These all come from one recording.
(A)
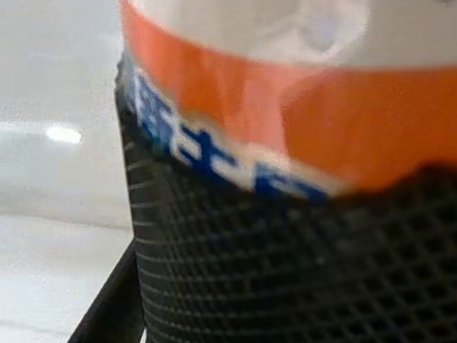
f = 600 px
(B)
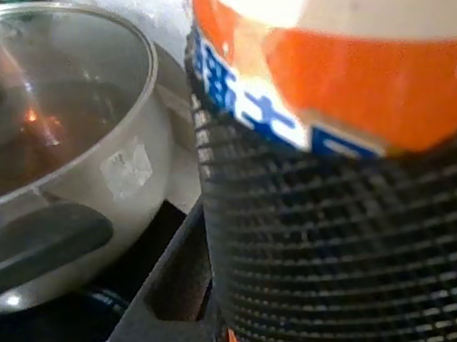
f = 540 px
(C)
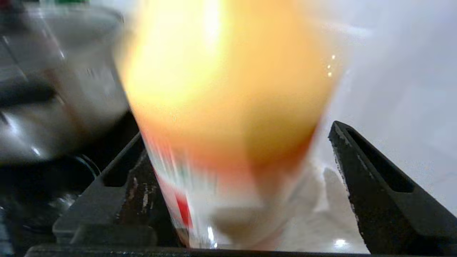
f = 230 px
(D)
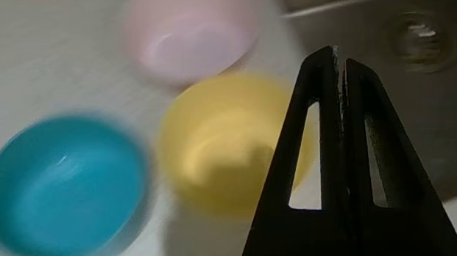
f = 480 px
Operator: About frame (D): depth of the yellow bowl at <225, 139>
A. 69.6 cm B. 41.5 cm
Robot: B
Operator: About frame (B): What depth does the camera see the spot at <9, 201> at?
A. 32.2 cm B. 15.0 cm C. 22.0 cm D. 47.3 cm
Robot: A
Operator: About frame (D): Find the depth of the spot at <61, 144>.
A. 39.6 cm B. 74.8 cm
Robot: A
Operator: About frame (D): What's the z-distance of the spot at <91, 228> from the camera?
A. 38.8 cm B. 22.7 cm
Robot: A
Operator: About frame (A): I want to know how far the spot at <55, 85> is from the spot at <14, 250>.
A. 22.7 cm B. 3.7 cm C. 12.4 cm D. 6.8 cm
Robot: C
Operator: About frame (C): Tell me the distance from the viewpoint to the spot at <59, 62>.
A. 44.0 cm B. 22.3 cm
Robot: B
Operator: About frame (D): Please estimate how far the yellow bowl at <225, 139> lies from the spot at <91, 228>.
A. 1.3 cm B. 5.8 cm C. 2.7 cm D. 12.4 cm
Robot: D
